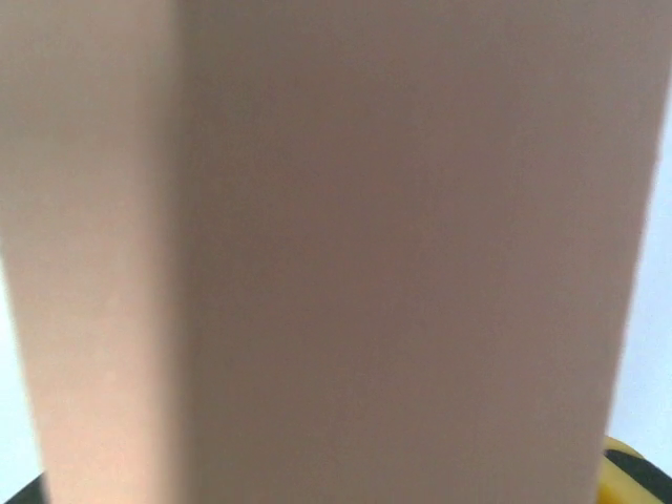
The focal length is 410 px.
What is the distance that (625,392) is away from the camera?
0.234m

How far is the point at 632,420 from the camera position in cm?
24.6

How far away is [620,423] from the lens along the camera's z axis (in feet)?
0.796

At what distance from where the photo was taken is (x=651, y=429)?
25.8 centimetres

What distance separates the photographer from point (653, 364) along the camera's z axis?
23.6 centimetres

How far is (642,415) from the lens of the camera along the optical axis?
0.816ft

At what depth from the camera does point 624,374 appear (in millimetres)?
228
